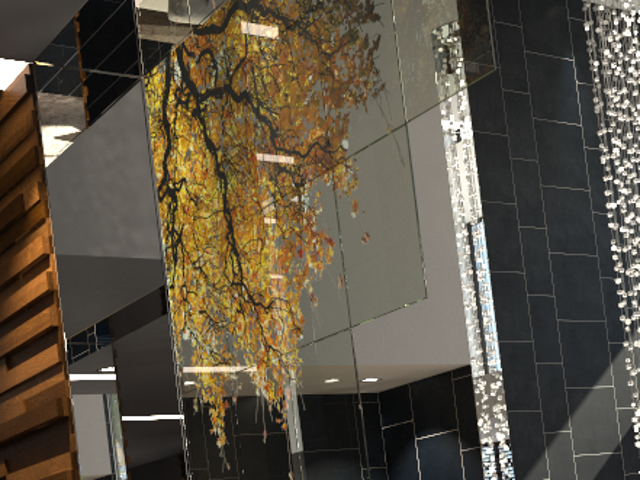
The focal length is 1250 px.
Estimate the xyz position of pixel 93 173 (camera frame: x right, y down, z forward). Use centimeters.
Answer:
(-59, -16, 351)

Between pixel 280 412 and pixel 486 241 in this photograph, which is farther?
pixel 486 241

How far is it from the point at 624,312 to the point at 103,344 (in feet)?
26.0

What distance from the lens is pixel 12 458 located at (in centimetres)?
364

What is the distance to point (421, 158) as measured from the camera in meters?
9.87

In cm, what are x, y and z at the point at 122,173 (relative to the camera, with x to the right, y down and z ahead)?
(-53, -17, 355)

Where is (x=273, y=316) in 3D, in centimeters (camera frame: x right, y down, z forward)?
(-18, 29, 487)

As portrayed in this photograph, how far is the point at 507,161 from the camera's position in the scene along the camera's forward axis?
33.9 feet

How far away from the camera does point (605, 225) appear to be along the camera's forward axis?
10.8m

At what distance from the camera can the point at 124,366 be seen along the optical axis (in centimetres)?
339

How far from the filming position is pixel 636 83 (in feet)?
33.9

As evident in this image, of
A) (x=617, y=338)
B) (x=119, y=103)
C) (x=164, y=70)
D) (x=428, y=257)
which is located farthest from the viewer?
(x=617, y=338)

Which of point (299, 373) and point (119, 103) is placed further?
point (299, 373)

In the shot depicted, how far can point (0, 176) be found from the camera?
370 cm

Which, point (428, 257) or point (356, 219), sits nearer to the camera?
point (356, 219)

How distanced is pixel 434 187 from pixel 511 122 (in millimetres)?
1058

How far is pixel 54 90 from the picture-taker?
352 cm

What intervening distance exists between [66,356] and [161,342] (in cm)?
27

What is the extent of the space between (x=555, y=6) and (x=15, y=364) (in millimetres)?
8310

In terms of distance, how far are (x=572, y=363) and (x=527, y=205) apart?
4.35ft

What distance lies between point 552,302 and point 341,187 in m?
6.04

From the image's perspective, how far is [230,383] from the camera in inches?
203

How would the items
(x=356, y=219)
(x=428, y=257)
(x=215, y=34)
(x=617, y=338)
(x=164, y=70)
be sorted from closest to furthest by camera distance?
(x=356, y=219) → (x=215, y=34) → (x=164, y=70) → (x=428, y=257) → (x=617, y=338)
